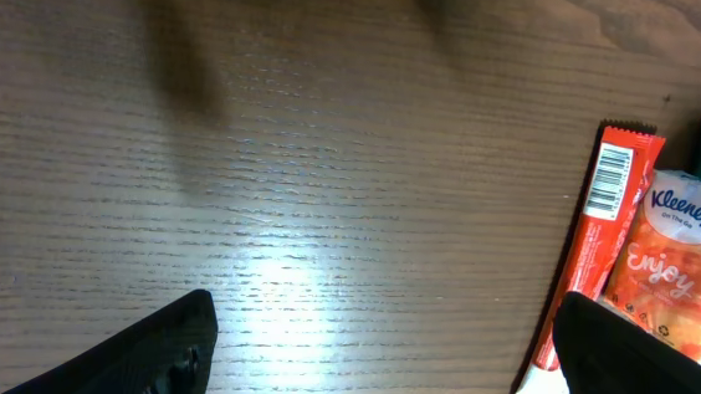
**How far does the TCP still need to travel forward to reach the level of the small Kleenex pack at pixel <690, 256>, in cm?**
6.5

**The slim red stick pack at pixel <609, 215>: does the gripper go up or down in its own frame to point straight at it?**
down

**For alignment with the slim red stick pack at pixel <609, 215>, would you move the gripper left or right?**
right

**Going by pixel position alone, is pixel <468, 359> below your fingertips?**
yes

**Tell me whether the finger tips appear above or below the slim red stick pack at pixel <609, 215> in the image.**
below

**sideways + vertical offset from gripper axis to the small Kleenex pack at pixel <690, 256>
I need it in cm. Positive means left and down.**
(-13.0, 3.4)

